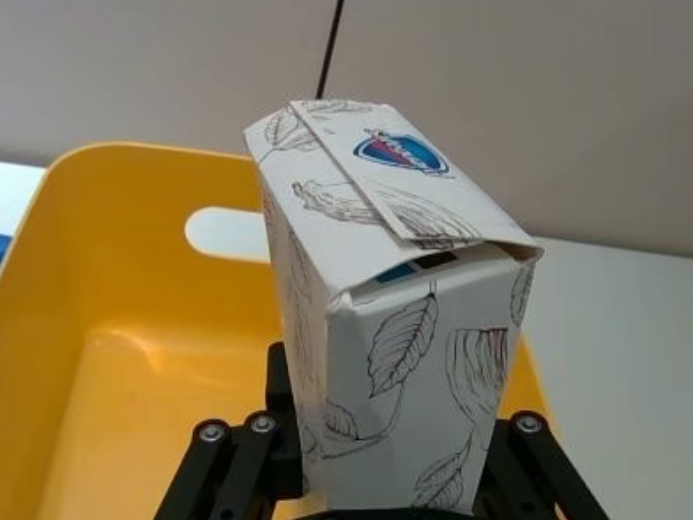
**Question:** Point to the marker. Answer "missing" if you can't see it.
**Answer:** missing

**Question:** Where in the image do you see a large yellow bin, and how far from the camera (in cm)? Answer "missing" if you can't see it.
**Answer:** (73, 398), 33.6 centimetres

